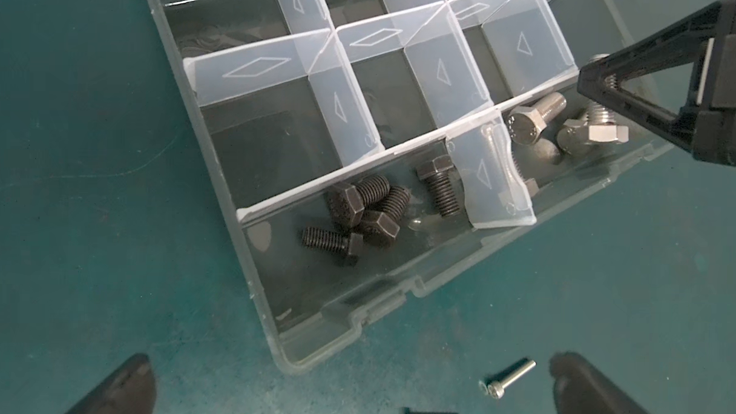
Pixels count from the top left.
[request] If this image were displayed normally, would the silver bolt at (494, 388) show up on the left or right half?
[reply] Right
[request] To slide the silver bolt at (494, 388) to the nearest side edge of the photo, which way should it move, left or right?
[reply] Right
